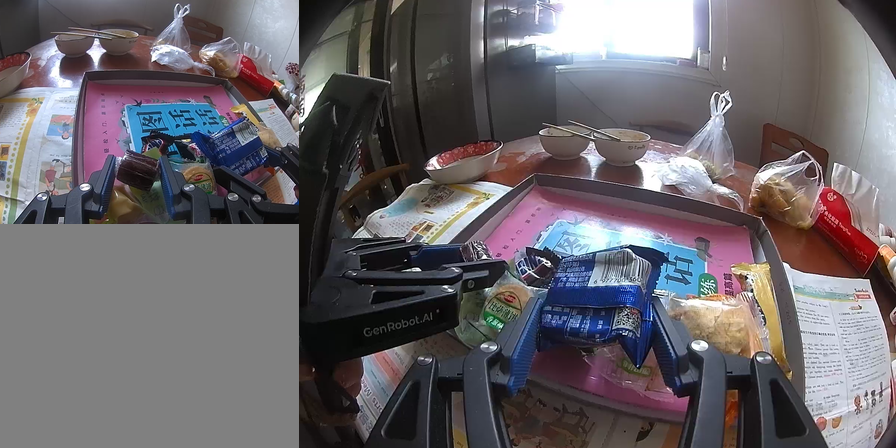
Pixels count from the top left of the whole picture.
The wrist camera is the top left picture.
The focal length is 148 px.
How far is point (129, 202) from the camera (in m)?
0.10
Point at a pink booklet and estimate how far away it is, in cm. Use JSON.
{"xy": [108, 120], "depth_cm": 19.1}
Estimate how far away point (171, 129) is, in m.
0.20
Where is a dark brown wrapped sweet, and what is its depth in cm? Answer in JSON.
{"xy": [137, 171], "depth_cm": 10.2}
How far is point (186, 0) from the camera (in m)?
0.91
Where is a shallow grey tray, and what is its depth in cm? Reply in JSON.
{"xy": [77, 111], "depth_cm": 16.0}
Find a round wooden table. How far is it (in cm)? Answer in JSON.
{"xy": [75, 70], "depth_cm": 29.4}
